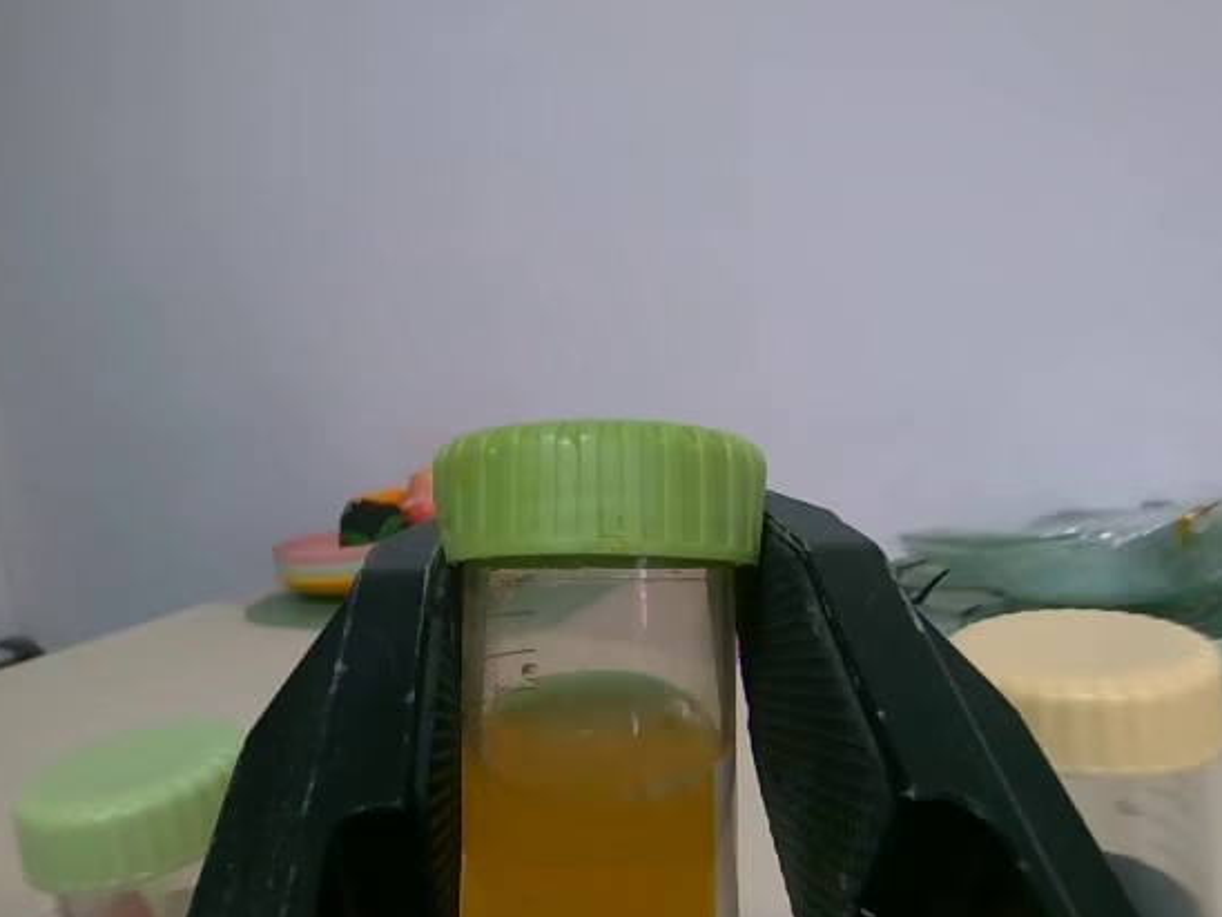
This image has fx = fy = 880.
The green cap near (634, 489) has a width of 0.5 inches.
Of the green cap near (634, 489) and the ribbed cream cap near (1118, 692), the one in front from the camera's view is the green cap.
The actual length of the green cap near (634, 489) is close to 1.2 inches.
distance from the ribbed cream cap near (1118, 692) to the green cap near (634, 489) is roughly 3.4 inches
